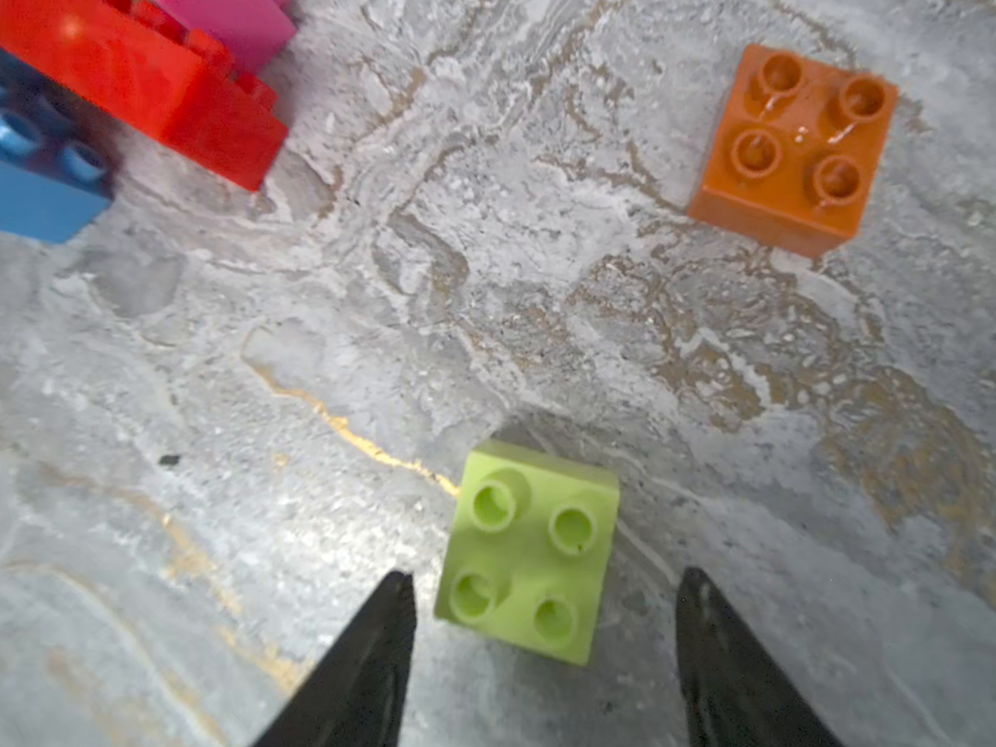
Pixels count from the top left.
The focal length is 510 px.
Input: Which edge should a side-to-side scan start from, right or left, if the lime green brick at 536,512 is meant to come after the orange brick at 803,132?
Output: Right.
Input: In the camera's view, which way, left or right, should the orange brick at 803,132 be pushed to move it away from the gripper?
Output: Right.
